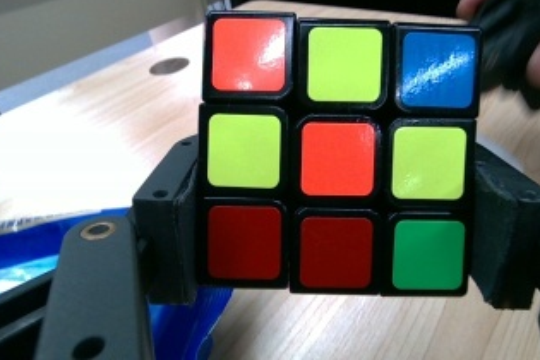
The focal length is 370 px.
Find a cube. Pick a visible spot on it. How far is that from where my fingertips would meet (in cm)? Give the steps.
Where the fingertips would meet: at (319, 160), depth ≈ 11.2 cm
Cube: at (338, 158), depth ≈ 7.9 cm
Ahead = object depth - fingertip depth = 7.9 - 11.2 = -3.3 cm
Right of the fingertips ≈ 0.1 cm
Down from the fingertips ≈ -0.1 cm
Total distance = √(ahead² + right² + down²) = √((-3.3)² + 0.1² + (-0.1)²) = 3.3 cm
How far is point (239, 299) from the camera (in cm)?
19.0
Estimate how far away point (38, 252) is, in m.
0.187
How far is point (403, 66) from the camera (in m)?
0.079
